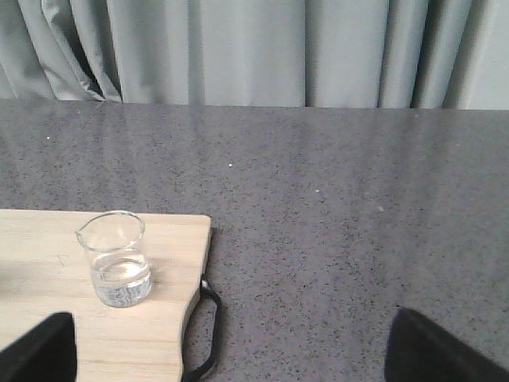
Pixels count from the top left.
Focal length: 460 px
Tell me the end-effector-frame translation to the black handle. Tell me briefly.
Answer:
It's 3.1 cm to the left, 13.9 cm down and 15.5 cm forward.
